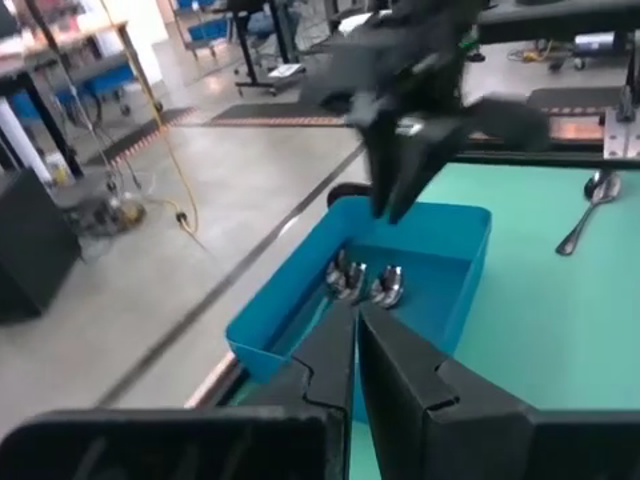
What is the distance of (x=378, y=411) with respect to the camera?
0.267 ft

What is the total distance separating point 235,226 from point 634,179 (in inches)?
82.81

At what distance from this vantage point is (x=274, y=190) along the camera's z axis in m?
2.73

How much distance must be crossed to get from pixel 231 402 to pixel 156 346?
59.78 inches

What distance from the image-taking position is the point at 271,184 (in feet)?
9.22

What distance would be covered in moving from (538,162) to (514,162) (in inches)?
1.29

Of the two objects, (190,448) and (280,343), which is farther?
(280,343)

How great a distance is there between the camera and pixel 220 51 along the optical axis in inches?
241.83

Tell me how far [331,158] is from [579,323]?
2635mm

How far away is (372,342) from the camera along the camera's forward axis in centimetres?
8.4

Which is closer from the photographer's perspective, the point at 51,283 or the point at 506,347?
the point at 506,347

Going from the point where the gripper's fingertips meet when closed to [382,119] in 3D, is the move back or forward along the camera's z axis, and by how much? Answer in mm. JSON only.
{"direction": "forward", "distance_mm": 203}

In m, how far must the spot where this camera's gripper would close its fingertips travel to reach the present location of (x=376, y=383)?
0.03

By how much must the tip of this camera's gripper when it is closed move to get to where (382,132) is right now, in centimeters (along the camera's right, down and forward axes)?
(3.6, -9.9, 20.8)

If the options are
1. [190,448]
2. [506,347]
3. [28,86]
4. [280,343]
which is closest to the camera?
[190,448]

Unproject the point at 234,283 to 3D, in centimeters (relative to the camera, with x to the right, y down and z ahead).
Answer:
(-40.3, 20.3, 201.7)

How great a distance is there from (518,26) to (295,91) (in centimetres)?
373.6

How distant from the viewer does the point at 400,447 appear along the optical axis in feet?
0.23

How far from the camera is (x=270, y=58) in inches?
193.54

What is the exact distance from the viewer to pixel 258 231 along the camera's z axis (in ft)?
7.78

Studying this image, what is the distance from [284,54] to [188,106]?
121.7cm

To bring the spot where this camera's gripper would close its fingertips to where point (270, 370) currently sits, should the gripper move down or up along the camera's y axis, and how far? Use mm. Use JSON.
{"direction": "down", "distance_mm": 93}

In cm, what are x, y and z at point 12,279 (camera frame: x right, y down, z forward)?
(-142.9, 18.3, 197.1)

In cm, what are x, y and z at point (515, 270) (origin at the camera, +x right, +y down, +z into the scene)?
(21.2, 3.3, 46.9)

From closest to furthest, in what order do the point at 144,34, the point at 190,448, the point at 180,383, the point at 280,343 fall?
the point at 190,448, the point at 280,343, the point at 180,383, the point at 144,34

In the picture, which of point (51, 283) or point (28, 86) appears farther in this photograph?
point (28, 86)

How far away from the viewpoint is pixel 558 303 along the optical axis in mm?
419
